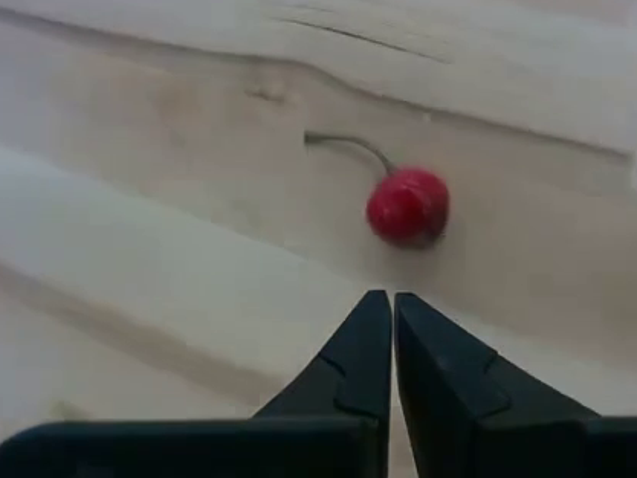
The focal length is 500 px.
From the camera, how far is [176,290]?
17.9 centimetres

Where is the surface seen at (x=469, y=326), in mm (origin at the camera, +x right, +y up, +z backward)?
(45, -26, -146)

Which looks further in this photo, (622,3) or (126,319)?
(126,319)

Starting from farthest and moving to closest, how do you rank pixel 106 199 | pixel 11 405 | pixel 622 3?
pixel 11 405 → pixel 106 199 → pixel 622 3

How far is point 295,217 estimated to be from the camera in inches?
6.32

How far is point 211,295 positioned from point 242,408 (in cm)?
4.0

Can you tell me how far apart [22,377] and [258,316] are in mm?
110

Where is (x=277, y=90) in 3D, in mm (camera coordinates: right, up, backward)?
(-13, 47, -158)

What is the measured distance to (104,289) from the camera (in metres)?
0.189

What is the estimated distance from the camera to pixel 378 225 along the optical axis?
139 millimetres

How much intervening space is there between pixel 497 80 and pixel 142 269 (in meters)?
0.134

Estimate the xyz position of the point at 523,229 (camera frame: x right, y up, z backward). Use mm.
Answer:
(58, 3, -138)

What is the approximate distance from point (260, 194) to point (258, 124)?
23mm

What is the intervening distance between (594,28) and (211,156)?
0.121m

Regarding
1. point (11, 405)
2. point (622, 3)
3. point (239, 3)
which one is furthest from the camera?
point (11, 405)

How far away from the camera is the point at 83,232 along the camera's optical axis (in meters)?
0.190

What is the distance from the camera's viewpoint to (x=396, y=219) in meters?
0.136

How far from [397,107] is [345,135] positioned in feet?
0.058

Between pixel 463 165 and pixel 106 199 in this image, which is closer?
pixel 463 165

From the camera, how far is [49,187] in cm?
19.3

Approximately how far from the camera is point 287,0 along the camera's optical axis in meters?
0.153

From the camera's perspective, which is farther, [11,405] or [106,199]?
[11,405]

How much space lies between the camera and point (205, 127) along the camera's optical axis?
168mm
